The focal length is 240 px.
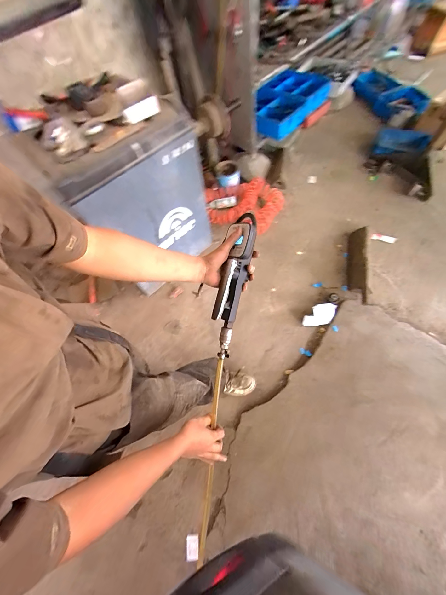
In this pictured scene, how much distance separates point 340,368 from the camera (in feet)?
3.827

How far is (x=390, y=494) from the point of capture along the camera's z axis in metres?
0.972

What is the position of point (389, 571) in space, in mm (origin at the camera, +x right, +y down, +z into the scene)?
(615, 1013, 870)

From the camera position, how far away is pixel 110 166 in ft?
2.803

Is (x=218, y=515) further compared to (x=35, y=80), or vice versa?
(x=35, y=80)

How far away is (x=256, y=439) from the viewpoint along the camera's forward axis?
107.5 cm

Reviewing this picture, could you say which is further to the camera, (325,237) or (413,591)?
(325,237)

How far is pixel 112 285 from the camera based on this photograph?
1443 millimetres

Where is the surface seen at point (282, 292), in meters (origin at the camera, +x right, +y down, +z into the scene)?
(0.352, -0.029, 1.395)

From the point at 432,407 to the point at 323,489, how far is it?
0.628m

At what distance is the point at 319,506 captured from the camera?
0.946 metres

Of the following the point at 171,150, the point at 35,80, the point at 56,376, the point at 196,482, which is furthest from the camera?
the point at 35,80

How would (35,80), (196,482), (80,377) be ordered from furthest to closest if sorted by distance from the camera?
1. (35,80)
2. (196,482)
3. (80,377)

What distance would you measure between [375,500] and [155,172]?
5.301 feet

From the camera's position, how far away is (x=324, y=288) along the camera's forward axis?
4.621 feet

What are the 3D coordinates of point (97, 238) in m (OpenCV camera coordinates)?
(-0.206, -0.096, 0.386)

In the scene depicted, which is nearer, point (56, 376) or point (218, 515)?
point (56, 376)

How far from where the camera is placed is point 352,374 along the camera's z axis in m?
1.146

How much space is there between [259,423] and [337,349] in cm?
54.4

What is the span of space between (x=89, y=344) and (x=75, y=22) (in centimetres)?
171.3

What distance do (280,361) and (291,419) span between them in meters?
0.268

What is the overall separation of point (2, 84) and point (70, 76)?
366 millimetres

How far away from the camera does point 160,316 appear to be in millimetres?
1357
